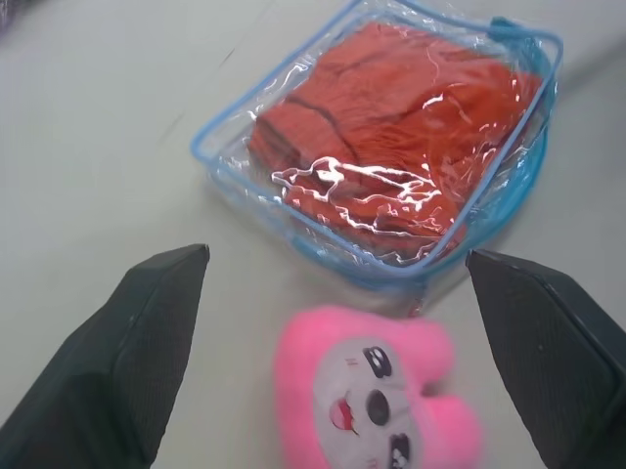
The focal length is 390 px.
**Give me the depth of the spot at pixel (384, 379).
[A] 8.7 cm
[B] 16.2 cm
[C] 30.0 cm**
B

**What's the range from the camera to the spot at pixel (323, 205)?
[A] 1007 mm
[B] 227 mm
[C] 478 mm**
B

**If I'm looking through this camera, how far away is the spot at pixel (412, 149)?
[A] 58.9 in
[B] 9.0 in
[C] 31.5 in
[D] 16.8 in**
B

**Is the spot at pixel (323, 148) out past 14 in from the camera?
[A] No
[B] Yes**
A

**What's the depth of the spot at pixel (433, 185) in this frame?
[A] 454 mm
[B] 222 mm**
B

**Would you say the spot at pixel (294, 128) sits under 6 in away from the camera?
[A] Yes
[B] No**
B

